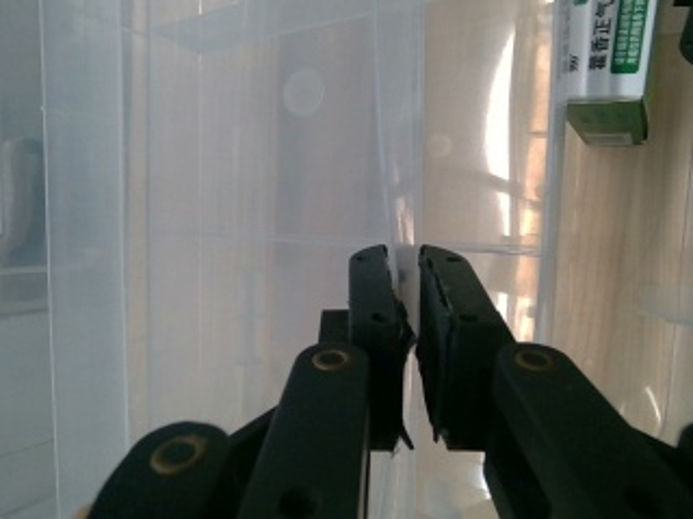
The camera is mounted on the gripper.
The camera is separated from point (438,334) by 8.5 centimetres.
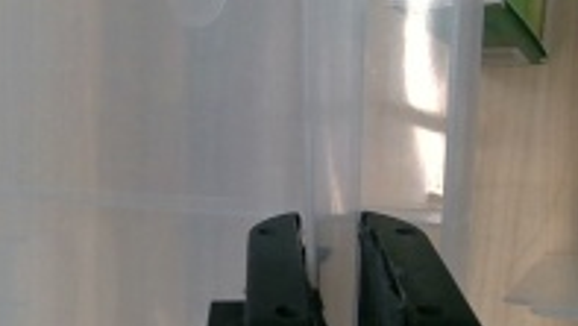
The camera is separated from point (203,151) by 18.5 centimetres.
